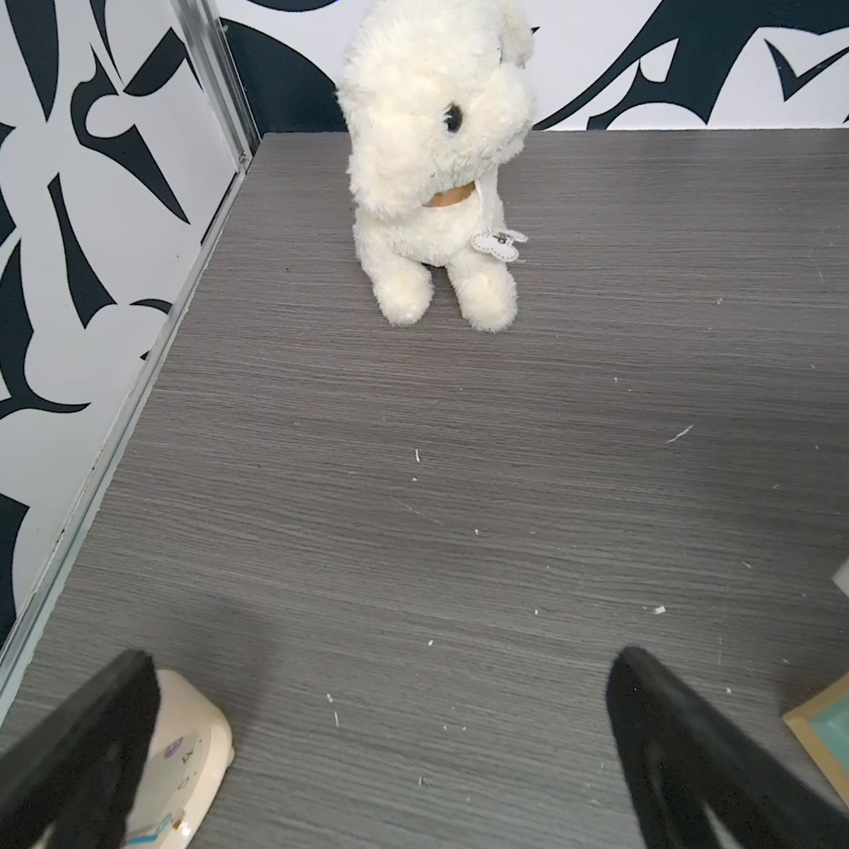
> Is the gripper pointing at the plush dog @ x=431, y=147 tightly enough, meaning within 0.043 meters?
no
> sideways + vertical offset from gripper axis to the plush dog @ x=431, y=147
0.033 meters to the right, 0.090 meters up
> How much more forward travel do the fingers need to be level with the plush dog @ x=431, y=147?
0.237 meters
